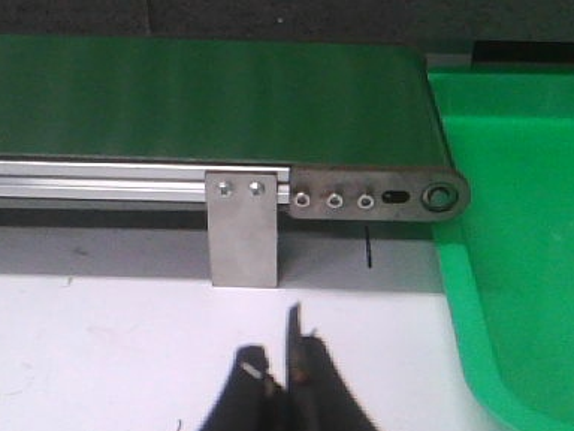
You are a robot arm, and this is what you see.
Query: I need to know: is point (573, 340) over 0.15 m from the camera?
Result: Yes.
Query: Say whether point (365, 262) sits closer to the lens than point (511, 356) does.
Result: No.
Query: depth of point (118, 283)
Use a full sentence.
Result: The z-distance from the camera to point (118, 283) is 0.374 m.
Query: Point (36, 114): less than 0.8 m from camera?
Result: Yes.
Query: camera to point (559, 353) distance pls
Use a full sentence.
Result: Measured from the camera, point (559, 353) is 0.335 m away.
